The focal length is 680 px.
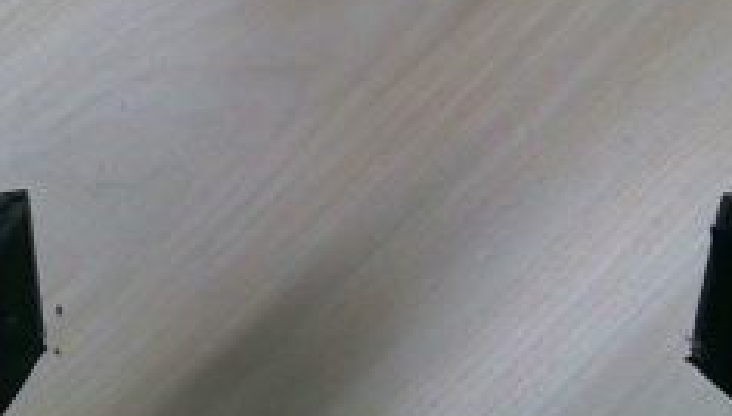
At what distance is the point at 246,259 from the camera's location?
6.08 inches

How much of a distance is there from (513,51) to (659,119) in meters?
0.04

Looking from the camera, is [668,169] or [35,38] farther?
[668,169]

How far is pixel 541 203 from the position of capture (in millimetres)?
170

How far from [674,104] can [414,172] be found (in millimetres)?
72

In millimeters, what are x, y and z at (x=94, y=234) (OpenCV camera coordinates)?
(-62, 6, 149)

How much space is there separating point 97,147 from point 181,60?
0.095ft

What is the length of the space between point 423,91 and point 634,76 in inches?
2.23

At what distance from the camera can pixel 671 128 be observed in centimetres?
17.9

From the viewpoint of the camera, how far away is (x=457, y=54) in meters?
0.17

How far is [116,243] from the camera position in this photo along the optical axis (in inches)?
5.89

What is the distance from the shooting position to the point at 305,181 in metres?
0.16

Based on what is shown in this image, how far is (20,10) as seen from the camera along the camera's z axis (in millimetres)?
154

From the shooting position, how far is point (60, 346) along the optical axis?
144 millimetres

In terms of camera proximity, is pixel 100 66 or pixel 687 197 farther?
pixel 687 197

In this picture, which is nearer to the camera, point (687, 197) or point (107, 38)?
point (107, 38)

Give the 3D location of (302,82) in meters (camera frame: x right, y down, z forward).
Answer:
(-0.016, -0.031, 0.164)

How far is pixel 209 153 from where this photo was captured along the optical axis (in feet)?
0.51

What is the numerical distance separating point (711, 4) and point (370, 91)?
3.86 inches

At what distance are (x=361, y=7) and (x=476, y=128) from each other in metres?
0.04

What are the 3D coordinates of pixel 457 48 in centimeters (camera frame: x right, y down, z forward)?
(2.3, -4.1, 17.2)
